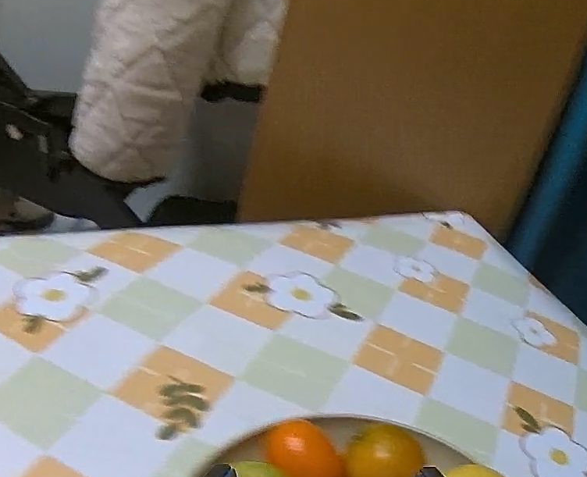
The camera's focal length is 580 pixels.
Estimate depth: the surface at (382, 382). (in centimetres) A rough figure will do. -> ~37cm
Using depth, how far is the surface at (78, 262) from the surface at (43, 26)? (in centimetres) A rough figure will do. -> ~101cm
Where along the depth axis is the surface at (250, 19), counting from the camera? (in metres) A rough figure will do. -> ~0.74m
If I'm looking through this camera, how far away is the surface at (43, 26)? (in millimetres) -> ~1182mm
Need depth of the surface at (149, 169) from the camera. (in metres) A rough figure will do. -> ~0.80m
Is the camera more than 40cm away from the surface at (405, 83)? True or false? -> true
